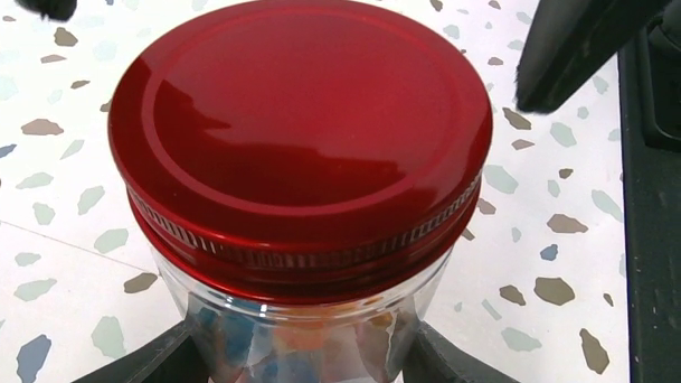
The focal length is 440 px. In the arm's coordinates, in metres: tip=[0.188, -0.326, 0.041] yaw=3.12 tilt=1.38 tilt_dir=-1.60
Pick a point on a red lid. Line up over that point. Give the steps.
Red lid: at (299, 141)
Where the gripper would land: (306, 324)
Offset right in the image ≈ -0.001 m
Offset up in the image ≈ -0.007 m, ignoring height (the point only appears above the landing spot because of the viewpoint)
Image right, in the arm's axes = (cos(yaw), sin(yaw)) = (cos(3.12), sin(3.12)) = (-1.000, 0.022)
Image up, in the arm's axes = (-sin(yaw), cos(yaw)) = (-0.022, -1.000)
Move = offset right × image right + offset up × image up = -0.001 × (-1.000, 0.022) + (-0.007) × (-0.022, -1.000) = (0.001, 0.007) m
Target = tip + move = (0.188, -0.326) + (0.001, 0.007) = (0.189, -0.319) m
Length of the move = √(0.001² + 0.007²) = 0.007 m
Lined up to begin with (within 0.02 m)? 0.007 < 0.02, so yes
